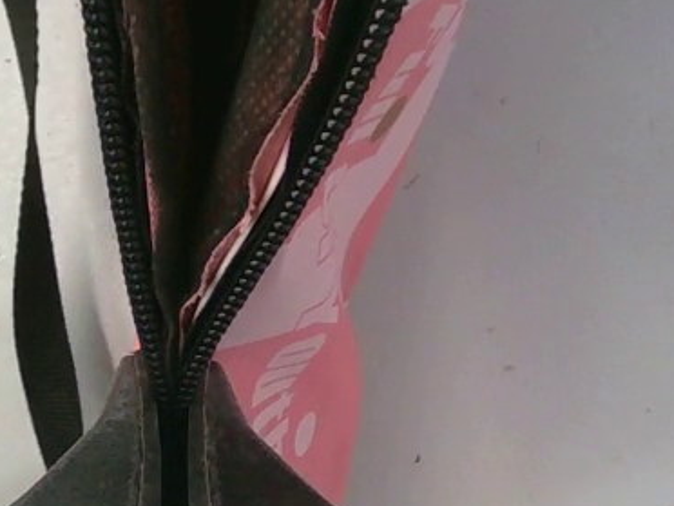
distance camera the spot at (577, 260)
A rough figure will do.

approximately 28 centimeters

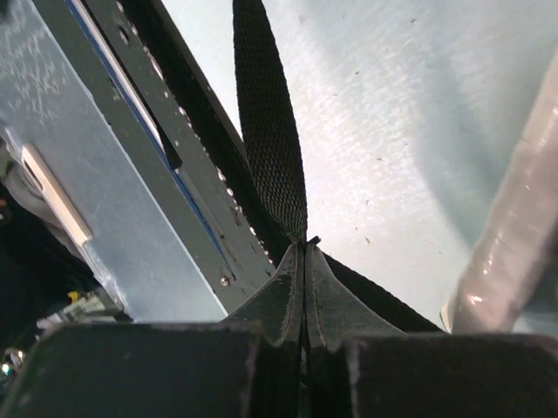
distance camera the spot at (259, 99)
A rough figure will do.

approximately 13 centimeters

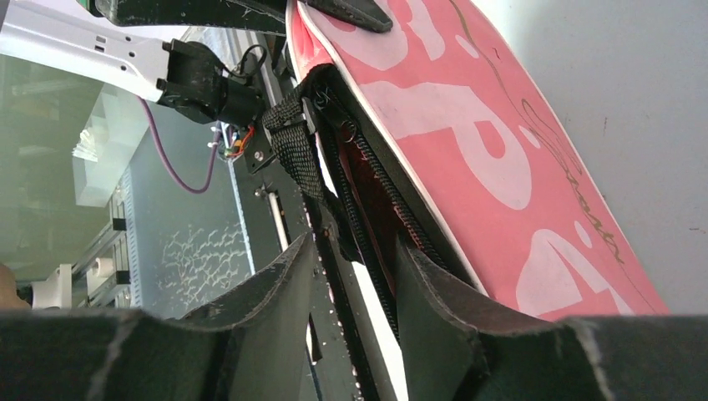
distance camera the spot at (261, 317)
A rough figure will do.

approximately 7 centimeters

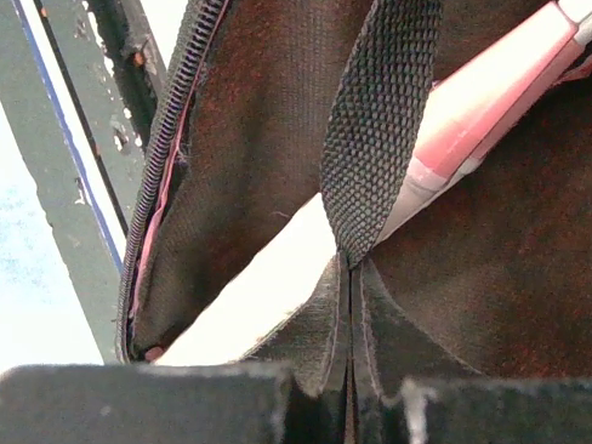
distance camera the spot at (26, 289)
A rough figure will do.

approximately 44 centimeters

